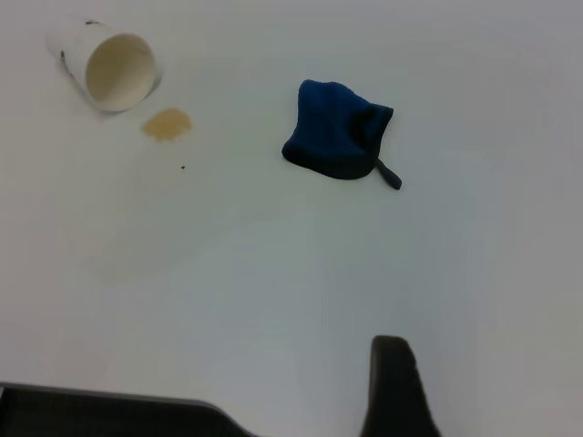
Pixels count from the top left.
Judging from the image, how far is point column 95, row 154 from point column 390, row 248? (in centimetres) My estimate is 32.5 cm.
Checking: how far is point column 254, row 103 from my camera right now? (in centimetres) Roughly 63.3 cm from the viewpoint.
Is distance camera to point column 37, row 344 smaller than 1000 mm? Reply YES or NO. YES
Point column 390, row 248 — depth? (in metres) Depth: 0.534 m.
